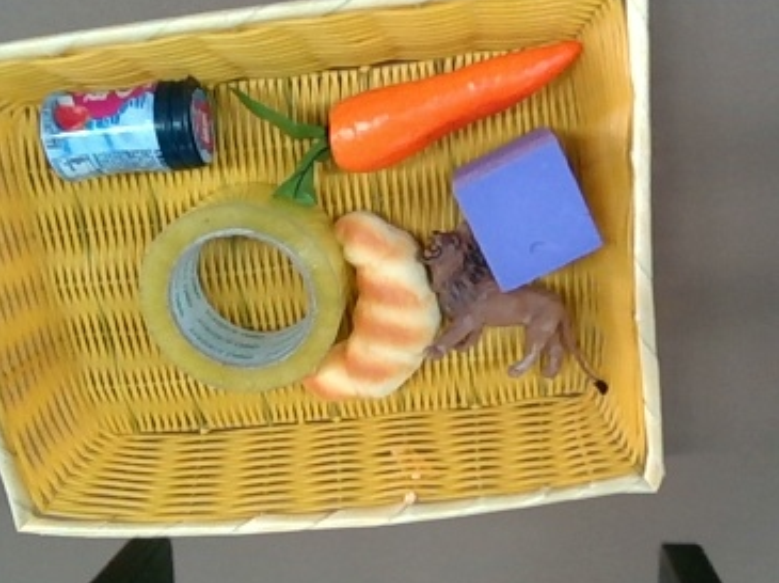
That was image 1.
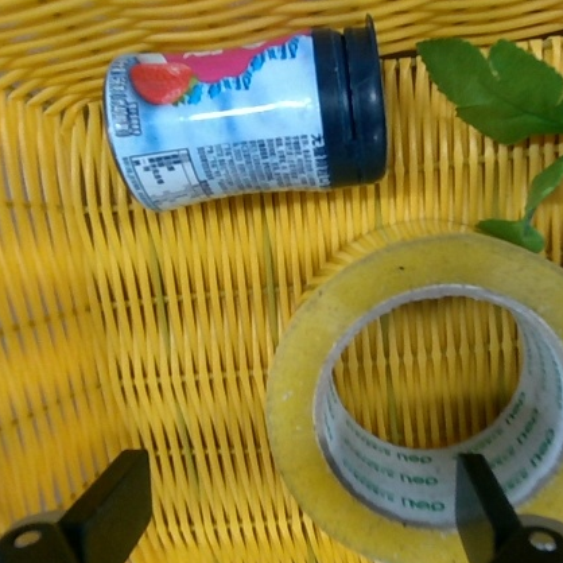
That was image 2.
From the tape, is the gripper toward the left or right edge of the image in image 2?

Left

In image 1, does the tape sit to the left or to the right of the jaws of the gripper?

Left

